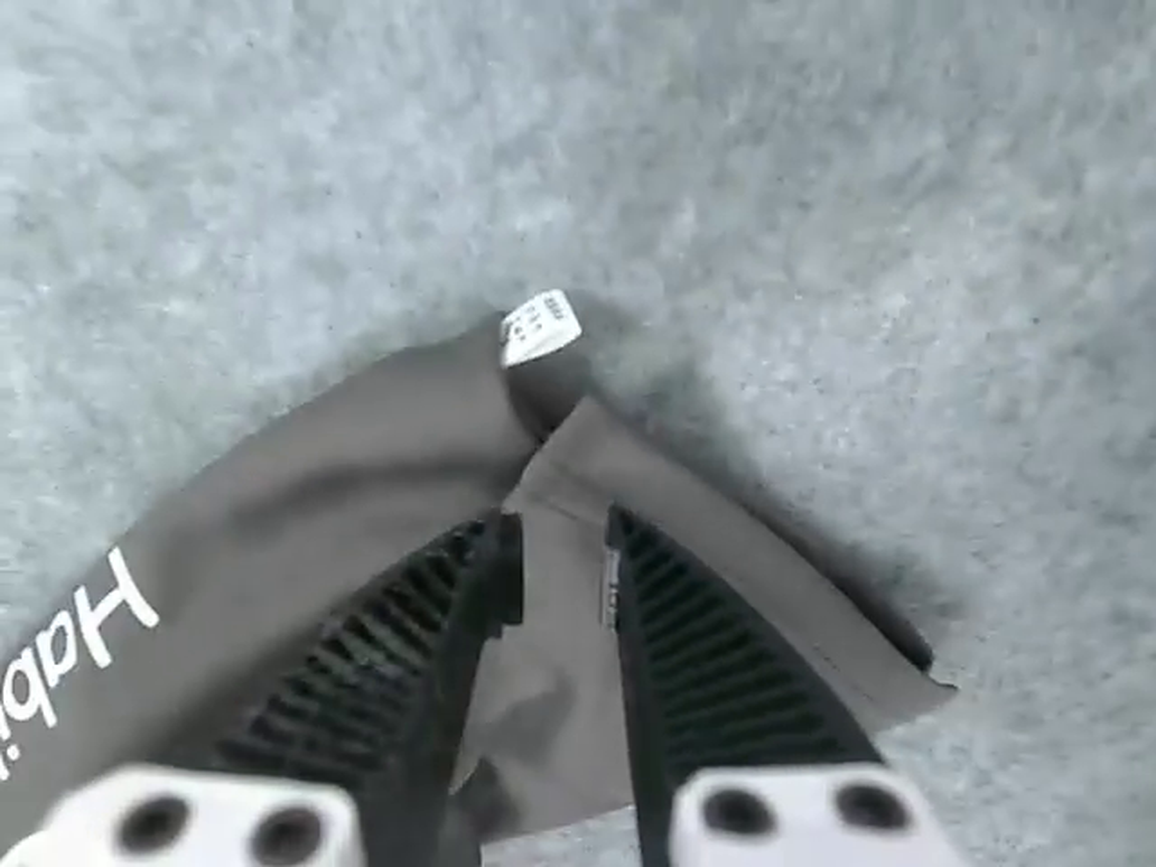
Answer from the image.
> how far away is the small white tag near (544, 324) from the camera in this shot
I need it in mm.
149 mm.
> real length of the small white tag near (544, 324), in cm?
1.5 cm.
